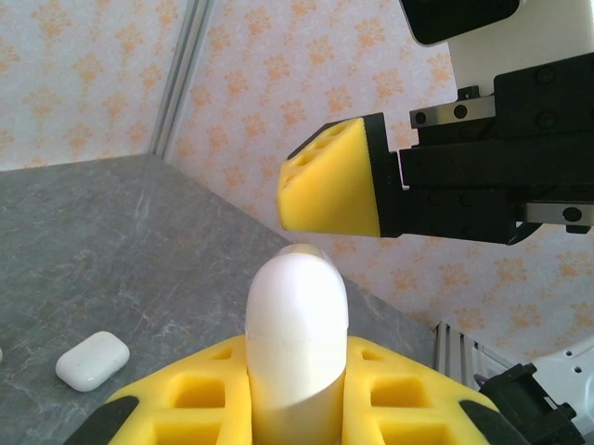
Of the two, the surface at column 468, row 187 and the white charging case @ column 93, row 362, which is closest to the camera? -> the surface at column 468, row 187
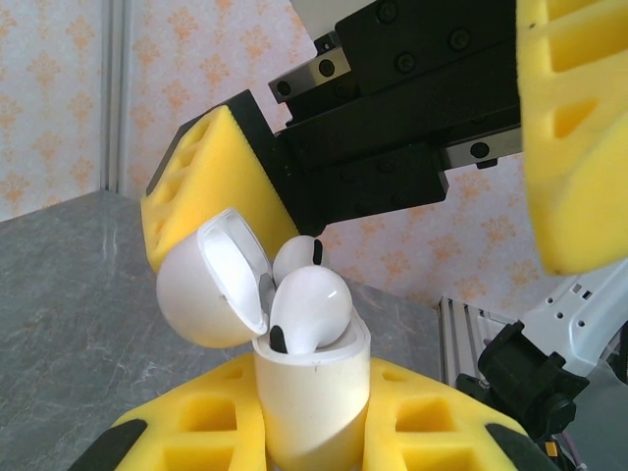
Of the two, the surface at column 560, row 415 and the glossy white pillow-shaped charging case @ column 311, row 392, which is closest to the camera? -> the glossy white pillow-shaped charging case @ column 311, row 392
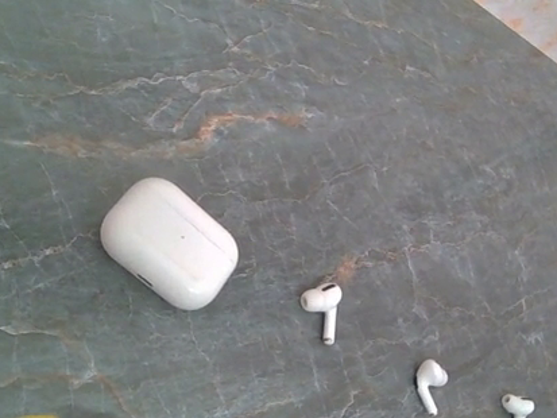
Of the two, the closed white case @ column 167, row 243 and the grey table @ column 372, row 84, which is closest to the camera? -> the closed white case
